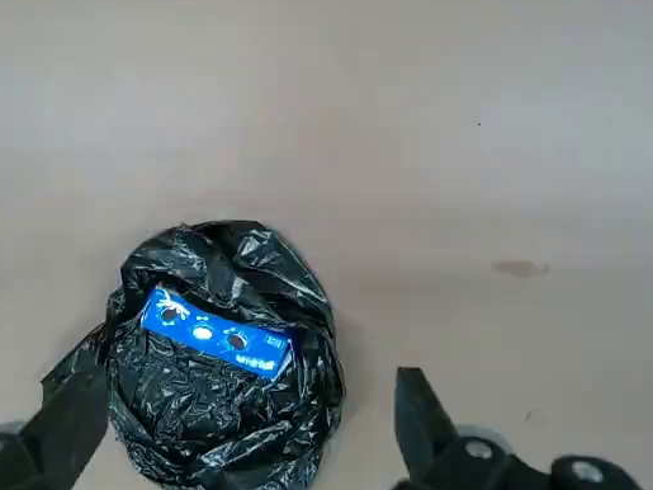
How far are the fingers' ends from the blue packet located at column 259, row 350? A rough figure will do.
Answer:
I estimate 45cm.
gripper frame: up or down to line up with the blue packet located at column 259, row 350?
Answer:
It's down.
